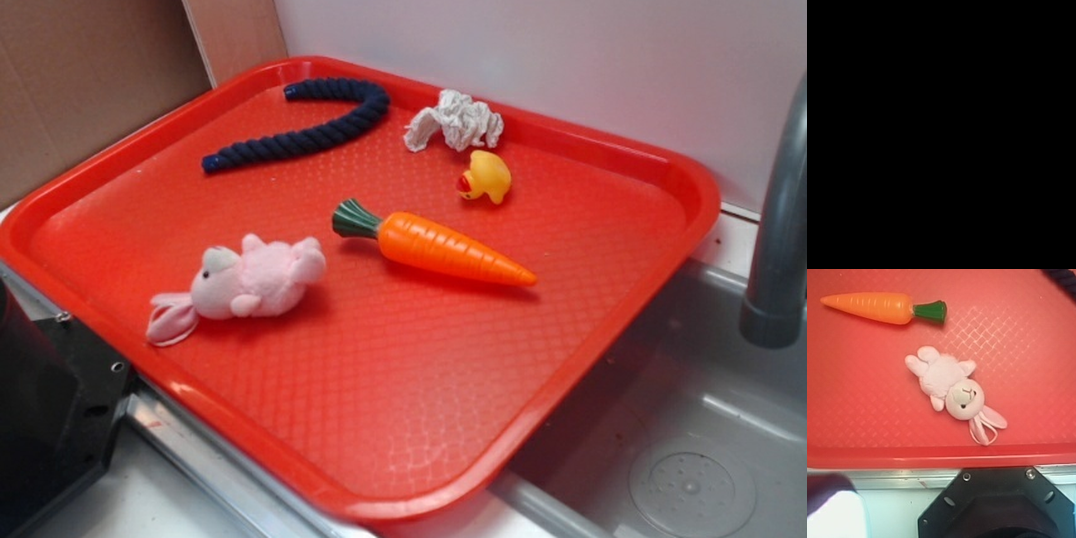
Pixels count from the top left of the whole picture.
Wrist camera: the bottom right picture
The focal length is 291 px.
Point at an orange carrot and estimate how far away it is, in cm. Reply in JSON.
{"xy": [880, 308], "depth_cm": 27.1}
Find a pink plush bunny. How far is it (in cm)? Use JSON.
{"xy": [953, 392], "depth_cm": 25.6}
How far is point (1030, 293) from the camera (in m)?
0.292
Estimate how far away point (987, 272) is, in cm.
29.4
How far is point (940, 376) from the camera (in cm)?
25.8
